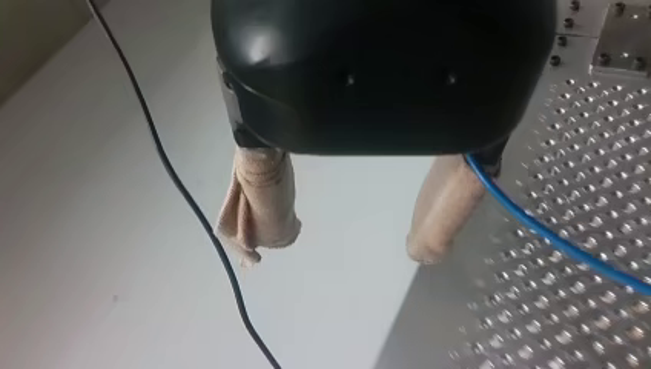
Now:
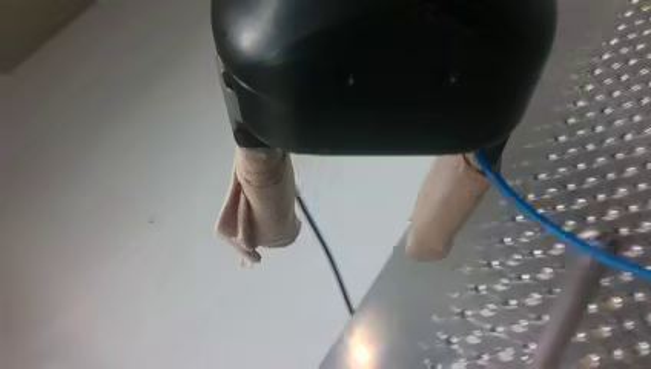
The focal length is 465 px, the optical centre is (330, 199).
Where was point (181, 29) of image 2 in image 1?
[129, 91]
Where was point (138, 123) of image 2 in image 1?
[94, 194]
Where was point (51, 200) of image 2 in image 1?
[9, 287]
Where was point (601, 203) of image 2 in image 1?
[557, 326]
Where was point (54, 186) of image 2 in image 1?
[10, 272]
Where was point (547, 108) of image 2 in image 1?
[495, 220]
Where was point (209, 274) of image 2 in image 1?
[183, 349]
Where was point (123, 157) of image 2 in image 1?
[81, 232]
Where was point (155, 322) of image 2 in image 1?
out of view
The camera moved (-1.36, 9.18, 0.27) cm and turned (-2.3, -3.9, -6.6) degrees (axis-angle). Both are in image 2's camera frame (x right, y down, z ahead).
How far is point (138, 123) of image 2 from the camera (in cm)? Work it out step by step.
Match in image 1: (94, 194)
Lens distortion: small
Corrected for the turn = (94, 194) rotated by (2.3, 3.9, 6.6) degrees = (135, 151)
Shift in y = 151 - 123 = 28 px
Pixels from centre = 151 - 199 = -48 px
Depth = (focal length * move down - pixels from centre * move ahead) / shift = (465 * 9.18 - (-48) * 0.27) / 28 = (4268.7 - (-12.96)) / 28 = 4281.66 / 28 = 152.9 cm
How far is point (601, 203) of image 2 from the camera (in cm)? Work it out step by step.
Match in image 1: (557, 326)
Lens distortion: small
Corrected for the turn = (557, 326) rotated by (2.3, 3.9, 6.6) degrees = (579, 338)
Shift in y = 338 - 203 = 135 px
Pixels from centre = 338 - 199 = 139 px
Depth = (focal length * move down - pixels from centre * move ahead) / shift = (465 * 9.18 - 139 * 0.27) / 135 = (4268.7 - 37.53) / 135 = 4231.17 / 135 = 31.3 cm
